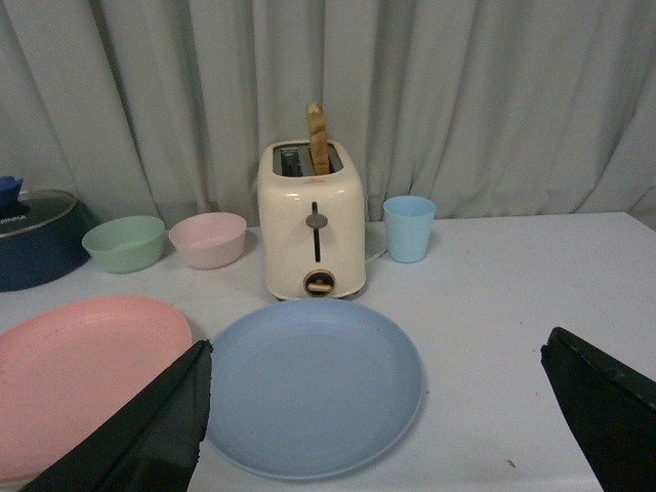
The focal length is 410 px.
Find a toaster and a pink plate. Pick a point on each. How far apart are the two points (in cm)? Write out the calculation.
Toaster: at (311, 212), depth ~ 45.7 cm
Pink plate: at (78, 359), depth ~ 45.4 cm
Offset in the image plane ~ 30.8 cm
Depth offset = 45.7 - 45.4 = 0.3 cm
Straight-line distance = sqrt(offset in the image plane**2 + depth offset**2) = sqrt(30.8**2 + 0.3**2) = 30.8 cm
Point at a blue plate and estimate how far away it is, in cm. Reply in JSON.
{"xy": [318, 378], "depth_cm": 42.1}
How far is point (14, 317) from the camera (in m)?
0.530
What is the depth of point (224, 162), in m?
0.644
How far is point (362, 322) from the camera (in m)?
0.478
